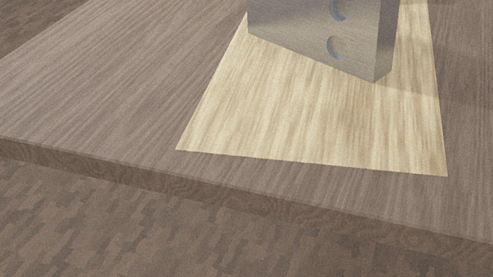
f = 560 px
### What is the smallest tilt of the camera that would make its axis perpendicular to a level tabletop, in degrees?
53°

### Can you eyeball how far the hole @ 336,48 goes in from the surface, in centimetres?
0.5cm

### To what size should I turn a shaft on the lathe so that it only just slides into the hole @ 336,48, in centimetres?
3.0cm

